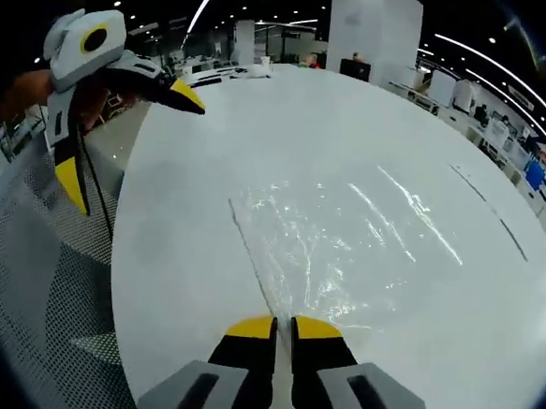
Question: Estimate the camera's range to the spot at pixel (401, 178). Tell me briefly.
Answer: 23.6 cm, roughly.

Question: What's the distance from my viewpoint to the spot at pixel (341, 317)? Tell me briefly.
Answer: Around 11.6 cm.

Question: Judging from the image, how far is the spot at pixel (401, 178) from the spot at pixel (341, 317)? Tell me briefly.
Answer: About 21.5 cm.

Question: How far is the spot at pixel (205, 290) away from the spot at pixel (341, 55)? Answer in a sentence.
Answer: It comes to 302.9 cm.

